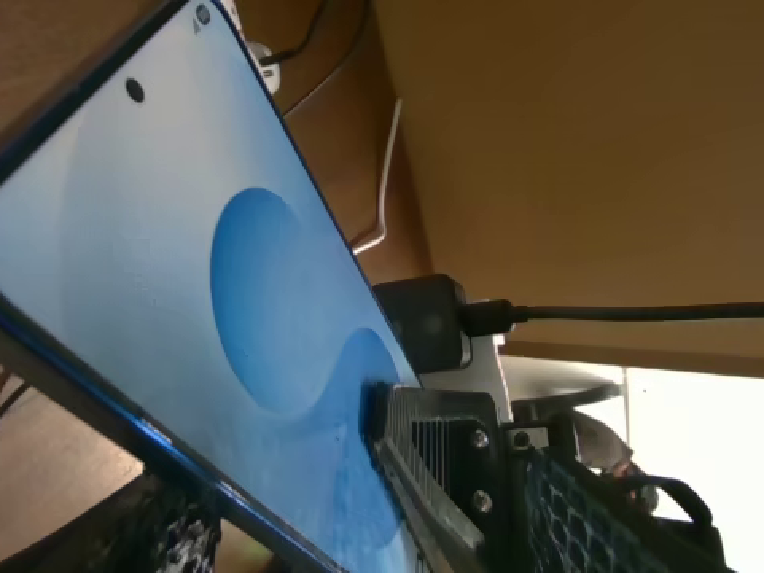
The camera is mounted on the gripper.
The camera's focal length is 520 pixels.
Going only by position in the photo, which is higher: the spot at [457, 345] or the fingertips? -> In the photo, the spot at [457, 345] appears higher than the fingertips.
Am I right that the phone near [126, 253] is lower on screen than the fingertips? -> No.
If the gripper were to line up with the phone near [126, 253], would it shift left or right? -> I'm going with left.
